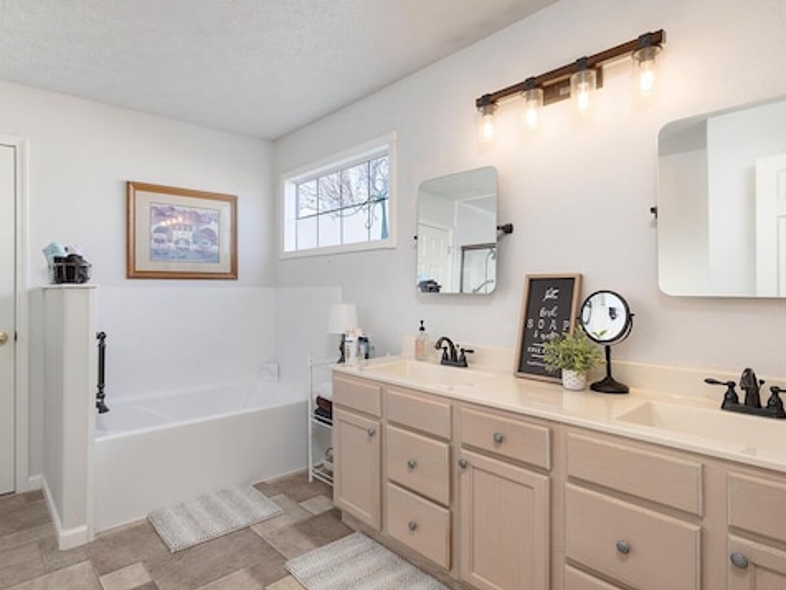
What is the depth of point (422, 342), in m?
2.561
